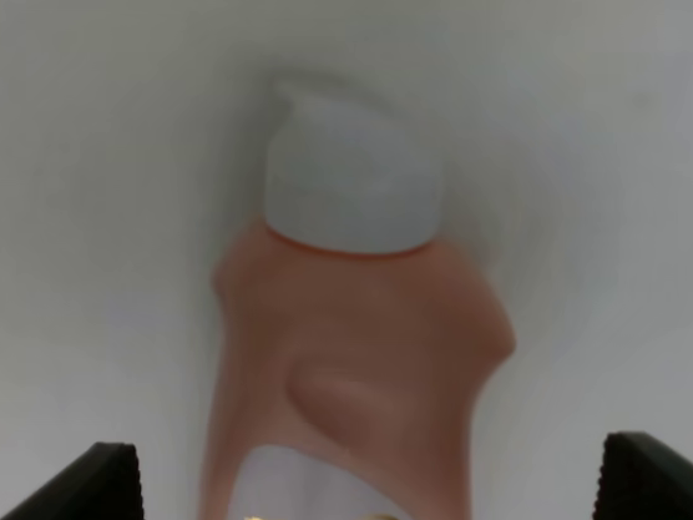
**depth of pixel (571, 343)
Reply in plain English.**
Its depth is about 14.6 cm.

**How far away from the viewer does pixel (620, 69) sit? Reply in plain English.**
Around 12.6 cm.

**how far away is pixel (334, 468) from the camera in this shot
Reply in plain English.**
Roughly 11.8 cm.

**depth from camera for pixel (514, 55)
Reply in plain English.**
Pixel (514, 55) sits about 12.4 cm away.

**Judge whether pixel (519, 240) lies more than 6.4 cm away from the camera.**
Yes

**Need depth of pixel (535, 166) from the camera. Reply in plain English.**
Looks like 13.2 cm.

**Range to pixel (349, 230)? Reply in plain English.**
The camera is 11.5 cm from pixel (349, 230).

